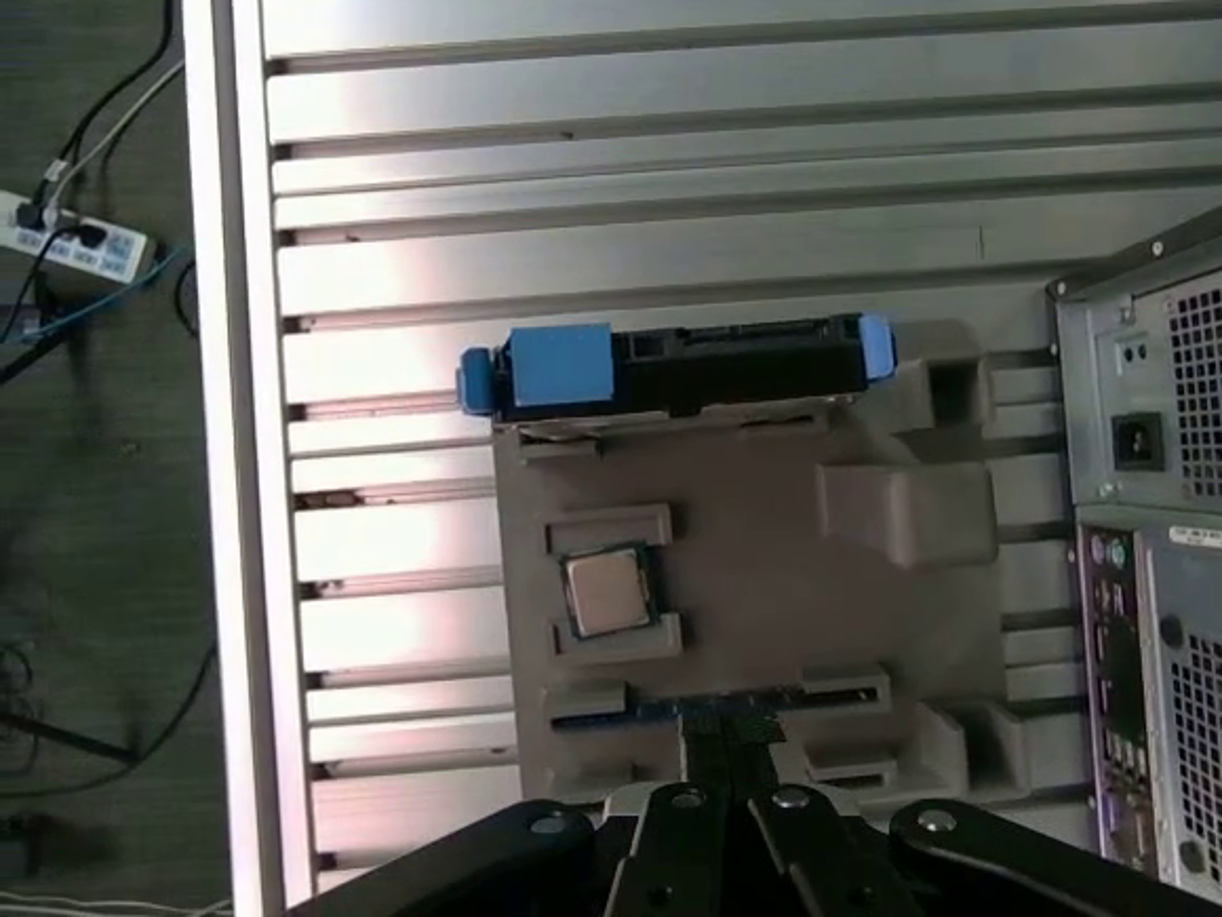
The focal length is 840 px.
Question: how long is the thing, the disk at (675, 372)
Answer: Around 0.112 m, longest side.

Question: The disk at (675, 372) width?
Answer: That'd be about 0.023 m.

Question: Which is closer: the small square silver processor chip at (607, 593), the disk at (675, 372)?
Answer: It's the disk.

